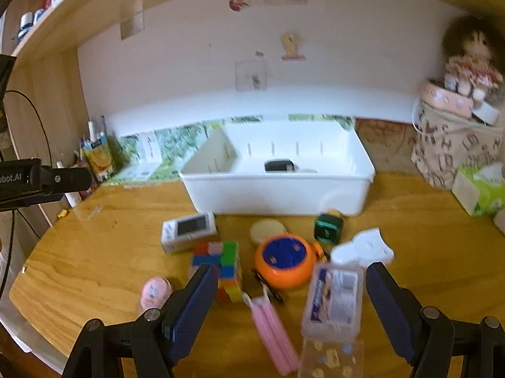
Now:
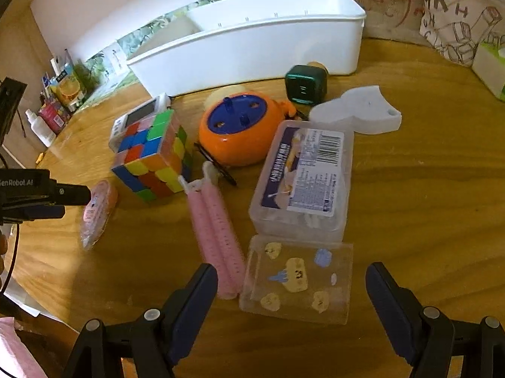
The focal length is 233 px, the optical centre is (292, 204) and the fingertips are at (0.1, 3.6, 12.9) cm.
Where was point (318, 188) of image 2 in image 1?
[344, 309]
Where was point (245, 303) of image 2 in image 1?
[302, 375]
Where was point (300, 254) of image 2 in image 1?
[333, 347]
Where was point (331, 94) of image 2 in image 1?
[344, 233]
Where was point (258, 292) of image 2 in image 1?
[310, 369]
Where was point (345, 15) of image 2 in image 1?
[358, 176]
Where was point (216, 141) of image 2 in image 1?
[272, 273]
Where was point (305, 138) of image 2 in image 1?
[334, 277]
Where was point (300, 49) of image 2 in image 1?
[323, 198]
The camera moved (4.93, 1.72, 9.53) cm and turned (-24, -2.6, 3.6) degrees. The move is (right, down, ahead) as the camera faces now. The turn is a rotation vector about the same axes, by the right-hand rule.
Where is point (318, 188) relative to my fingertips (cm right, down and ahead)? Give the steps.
Match in image 1: (344, 309)
Lens distortion: too large to triangulate
Depth ≈ 13.6 cm
Right of the camera = (x - centre x) · depth / focal length = (318 - 292) · 13.6 / 233 = 1.5 cm
Down from the camera = (y - centre y) · depth / focal length = (188 - 204) · 13.6 / 233 = -0.9 cm
From the fingertips = (right, down, depth) - fingertips = (1.5, -0.9, 13.6) - (0.1, 3.6, 12.9) = (1.4, -4.5, 0.7) cm
Is that point where the fingertips would close? no
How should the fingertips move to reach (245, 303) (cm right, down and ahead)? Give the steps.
Match in image 1: (302, 375)
Lens distortion: too large to triangulate
Depth ≈ 11.5 cm
Right of the camera ≈ -2.5 cm
Down from the camera ≈ 5.3 cm
From the fingertips = (right, down, depth) - fingertips = (-2.5, 5.3, 11.5) - (0.1, 3.6, 12.9) = (-2.6, 1.7, -1.4) cm
Is that point where the fingertips would close? maybe
